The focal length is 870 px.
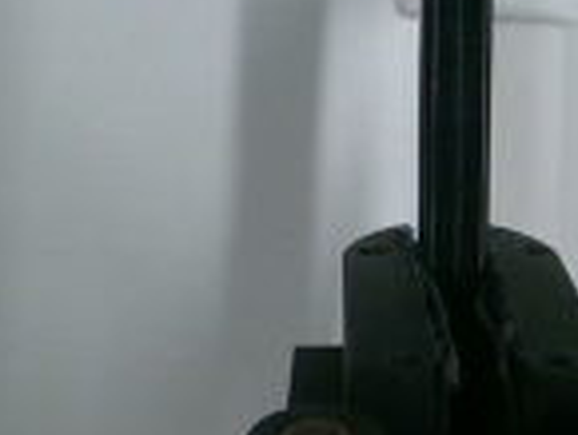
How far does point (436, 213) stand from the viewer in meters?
0.096

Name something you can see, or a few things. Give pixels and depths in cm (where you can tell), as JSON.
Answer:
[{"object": "thin black handle", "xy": [456, 17], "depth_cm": 9.2}, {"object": "white lid", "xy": [89, 177]}]

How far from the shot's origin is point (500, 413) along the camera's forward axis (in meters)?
0.079

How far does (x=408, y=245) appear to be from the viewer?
0.110 m

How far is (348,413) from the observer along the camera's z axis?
75mm
